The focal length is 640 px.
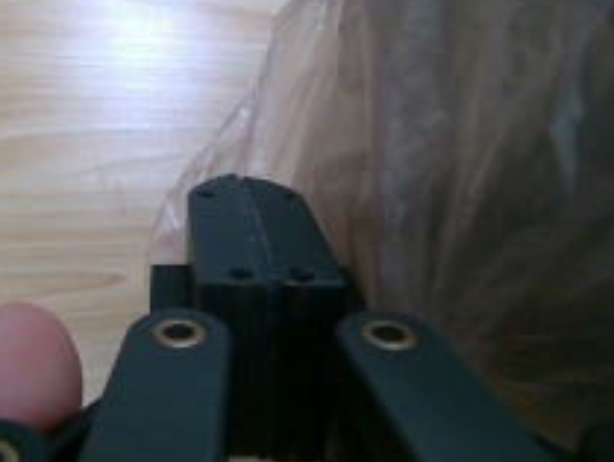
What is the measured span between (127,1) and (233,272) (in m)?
0.26

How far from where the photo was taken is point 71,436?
62 mm

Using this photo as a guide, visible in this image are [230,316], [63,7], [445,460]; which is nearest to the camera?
[445,460]

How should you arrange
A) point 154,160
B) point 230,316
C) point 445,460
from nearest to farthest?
point 445,460, point 230,316, point 154,160

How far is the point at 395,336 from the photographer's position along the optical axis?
0.08 metres

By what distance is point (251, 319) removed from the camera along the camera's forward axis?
0.268 ft

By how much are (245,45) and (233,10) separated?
3.1 cm

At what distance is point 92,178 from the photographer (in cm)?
22.7

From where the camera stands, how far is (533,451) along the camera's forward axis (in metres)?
0.06

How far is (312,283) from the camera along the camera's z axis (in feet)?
0.27

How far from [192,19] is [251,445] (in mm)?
268

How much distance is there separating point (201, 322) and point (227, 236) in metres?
0.02

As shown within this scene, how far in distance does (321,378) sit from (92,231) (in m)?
0.15

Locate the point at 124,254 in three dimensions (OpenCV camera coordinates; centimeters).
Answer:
(-6.2, 0.8, 21.0)

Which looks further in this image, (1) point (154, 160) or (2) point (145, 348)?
(1) point (154, 160)

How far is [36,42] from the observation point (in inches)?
10.41

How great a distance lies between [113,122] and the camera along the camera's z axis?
9.77 inches

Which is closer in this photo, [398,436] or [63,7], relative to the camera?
[398,436]

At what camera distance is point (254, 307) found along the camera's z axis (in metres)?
0.08

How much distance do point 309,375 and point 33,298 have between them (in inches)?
5.30

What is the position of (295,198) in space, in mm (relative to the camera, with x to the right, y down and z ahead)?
(-3, -6, 115)

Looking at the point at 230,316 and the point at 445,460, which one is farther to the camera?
the point at 230,316

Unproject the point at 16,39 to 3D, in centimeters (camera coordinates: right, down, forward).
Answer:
(-12.8, -8.5, 26.1)
